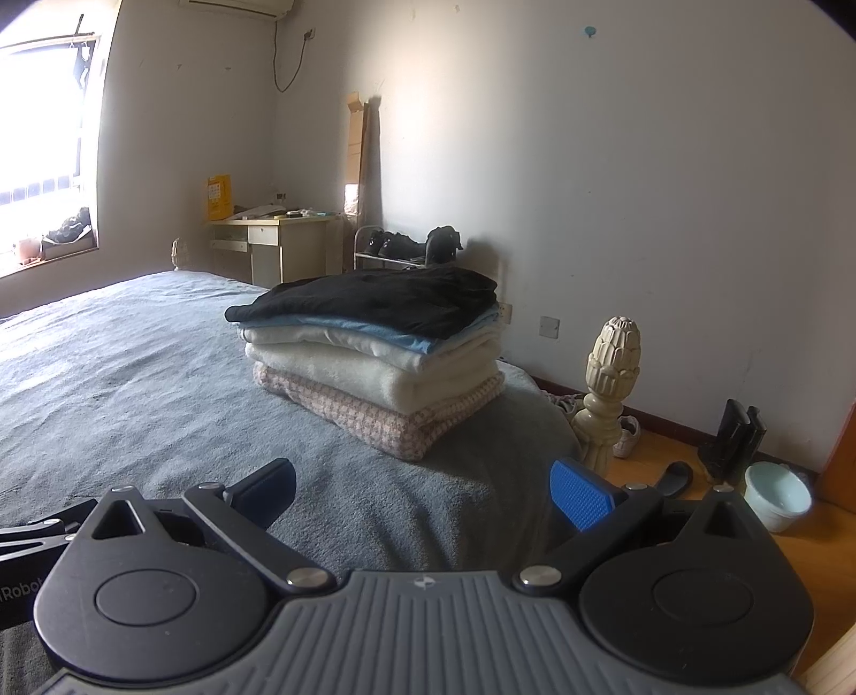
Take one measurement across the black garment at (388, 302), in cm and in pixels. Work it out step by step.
True span ≈ 30.2 cm
Opposite edges: (253, 302), (494, 302)
Span in the image = 494 - 253 = 241 px
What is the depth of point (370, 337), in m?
0.369
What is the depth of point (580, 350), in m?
1.567
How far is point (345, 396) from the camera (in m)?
0.453
